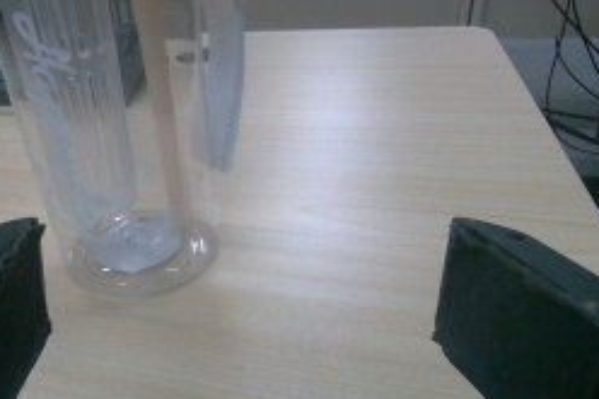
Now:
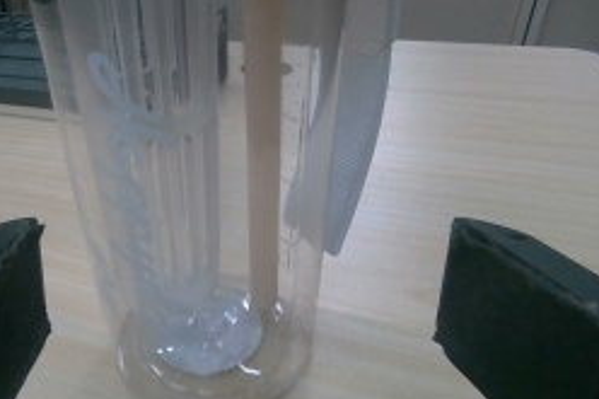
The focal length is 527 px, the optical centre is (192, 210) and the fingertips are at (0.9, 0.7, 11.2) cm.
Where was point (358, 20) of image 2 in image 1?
out of view
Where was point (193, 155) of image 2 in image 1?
[100, 89]
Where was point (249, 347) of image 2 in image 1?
[169, 251]
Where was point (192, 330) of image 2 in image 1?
[123, 243]
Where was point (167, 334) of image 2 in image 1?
[102, 246]
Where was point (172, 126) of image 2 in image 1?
[81, 63]
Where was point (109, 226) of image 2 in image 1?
[51, 166]
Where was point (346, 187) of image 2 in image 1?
[227, 113]
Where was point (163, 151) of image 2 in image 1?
[76, 85]
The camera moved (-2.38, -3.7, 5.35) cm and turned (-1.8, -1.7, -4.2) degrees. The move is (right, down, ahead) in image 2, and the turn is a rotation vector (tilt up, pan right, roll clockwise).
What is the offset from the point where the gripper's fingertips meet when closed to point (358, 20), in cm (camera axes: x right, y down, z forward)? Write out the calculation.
Match in image 1: out of view, so can't triangulate
Depth by eye ≈ 13.6 cm
Right of the camera = (x − centre x) × depth ÷ focal length = (358 − 192) × 13.6 ÷ 527 = 4.3 cm
Down from the camera = (y − centre y) × depth ÷ focal length = (20 − 210) × 13.6 ÷ 527 = -4.9 cm
From the fingertips = (right, down, depth) − fingertips = (4.3, -4.9, 13.6) − (0.9, 0.7, 11.2) = (3.4, -5.6, 2.4) cm
Between the fingers? no
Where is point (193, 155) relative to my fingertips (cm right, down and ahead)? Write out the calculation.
Match in image 1: (100, 89)
Lens distortion: small
Corrected for the turn = (100, 89) rotated by (1.8, 1.7, 4.2) degrees = (125, 66)
Shift in y = 66 − 155 = -89 px
Pixels from centre = 66 − 210 = -144 px
Depth = (focal length × move down − pixels from centre × move ahead) ÷ shift = (527 × (-3.7) − (-144) × 5.35) ÷ (-89) = (-1949.9 − (-770.4)) ÷ (-89) = -1179.5 ÷ (-89) = 13.3 cm
Right of the camera = (x − centre x) × depth ÷ focal length = (193 − 192) × 13.3 ÷ 527 = 0.0 cm
Down from the camera = (y − centre y) × depth ÷ focal length = (155 − 210) × 13.3 ÷ 527 = -1.4 cm
From the fingertips = (right, down, depth) − fingertips = (0.0, -1.4, 13.3) − (0.9, 0.7, 11.2) = (-0.9, -2.1, 2.1) cm
Between the fingers? no
